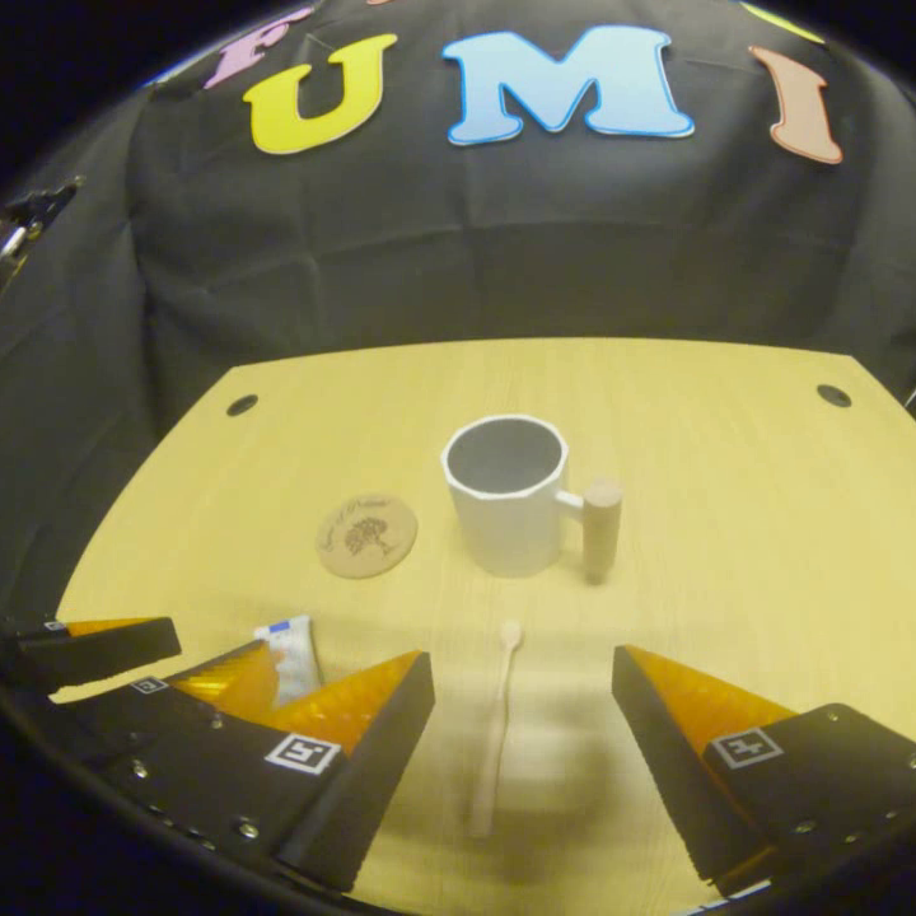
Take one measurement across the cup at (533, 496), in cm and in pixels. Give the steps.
Actual size: about 9.0 cm
Edges: (452, 494), (621, 499)
Apparent size = sqrt((621 - 452)^2 + (499 - 494)^2) = 169 px
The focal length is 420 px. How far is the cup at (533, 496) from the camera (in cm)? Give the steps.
Depth = focal length * actual size / apparent size = 420 * 9.0 / 169 = 22.4 cm
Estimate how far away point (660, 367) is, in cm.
51.4
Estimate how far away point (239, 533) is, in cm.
33.3
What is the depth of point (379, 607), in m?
0.279
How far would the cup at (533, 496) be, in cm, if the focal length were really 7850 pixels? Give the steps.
Depth = focal length * actual size / apparent size = 7850 * 9.0 / 169 = 418.0 cm
